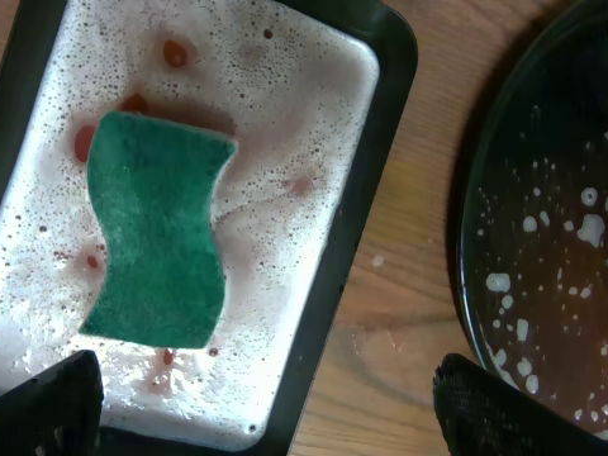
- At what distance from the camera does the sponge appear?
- ~8.2 inches.
